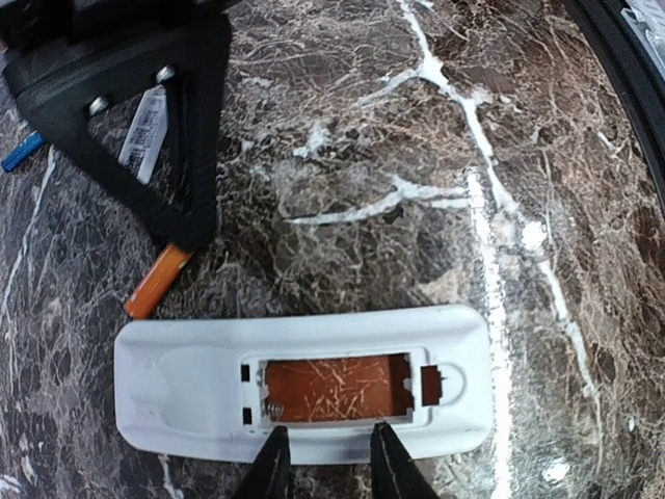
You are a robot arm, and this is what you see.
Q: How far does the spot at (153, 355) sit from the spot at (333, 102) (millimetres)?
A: 126 millimetres
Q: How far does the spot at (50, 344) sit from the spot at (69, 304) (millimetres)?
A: 24 millimetres
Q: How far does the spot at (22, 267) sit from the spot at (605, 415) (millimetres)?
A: 289 millimetres
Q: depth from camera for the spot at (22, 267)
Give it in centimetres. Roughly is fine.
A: 15 centimetres
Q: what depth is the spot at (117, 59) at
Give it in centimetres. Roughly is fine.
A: 7 centimetres
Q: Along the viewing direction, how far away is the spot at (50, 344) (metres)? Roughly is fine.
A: 0.13 metres
